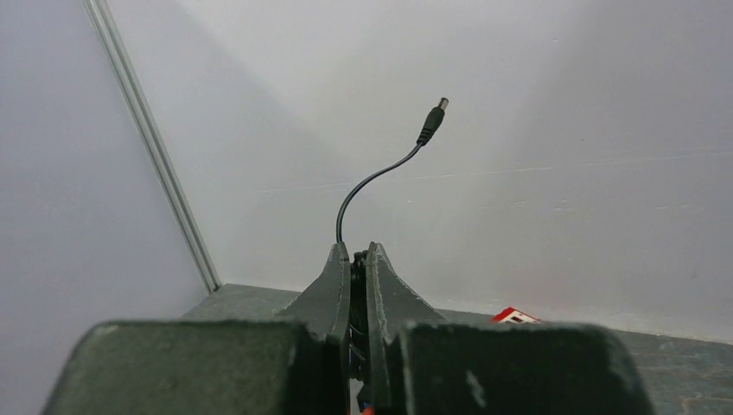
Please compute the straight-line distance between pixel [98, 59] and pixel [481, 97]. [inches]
Approx. 31.4 in
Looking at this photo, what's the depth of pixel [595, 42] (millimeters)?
Approx. 427 mm
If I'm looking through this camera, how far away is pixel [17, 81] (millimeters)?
Approx. 676 mm
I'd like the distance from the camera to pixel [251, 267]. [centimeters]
Approx. 90.0 cm
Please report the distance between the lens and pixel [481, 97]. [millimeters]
Approx. 510 mm
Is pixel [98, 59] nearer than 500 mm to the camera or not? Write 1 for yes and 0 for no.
0
